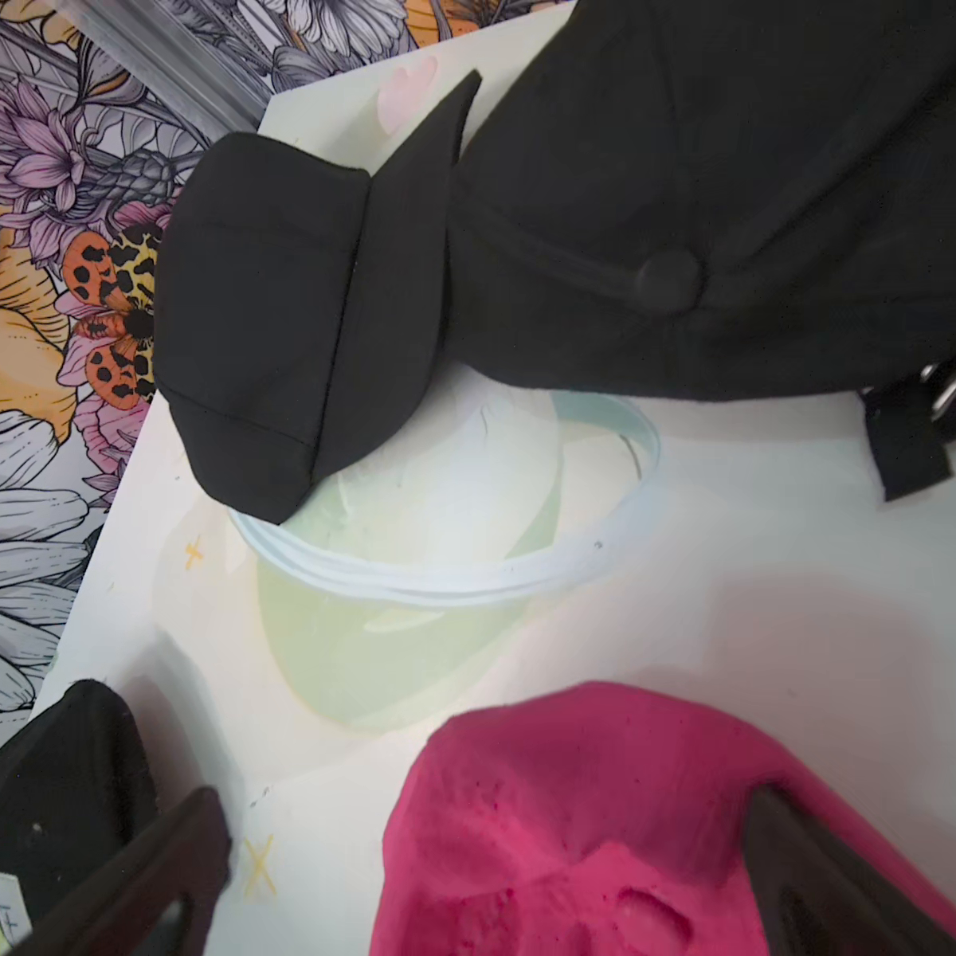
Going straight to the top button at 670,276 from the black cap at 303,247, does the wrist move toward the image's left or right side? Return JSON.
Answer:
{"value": "right"}
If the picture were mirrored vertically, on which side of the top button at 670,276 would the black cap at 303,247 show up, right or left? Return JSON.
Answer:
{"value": "left"}
